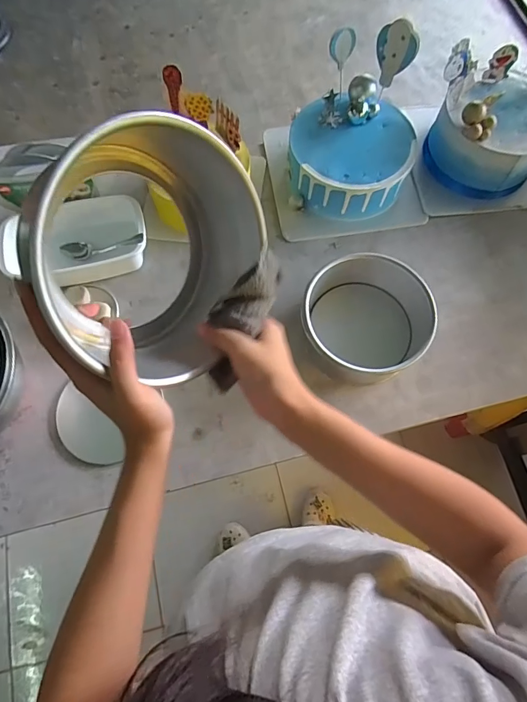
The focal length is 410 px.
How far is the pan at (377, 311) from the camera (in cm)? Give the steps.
Edges: (301, 319), (438, 319)
Real size ~ 20.9 cm
Apparent size = 438 - 301 = 137 px
Distance = focal length * real size / apparent size = 410 * 20.9 / 137 = 62.5 cm
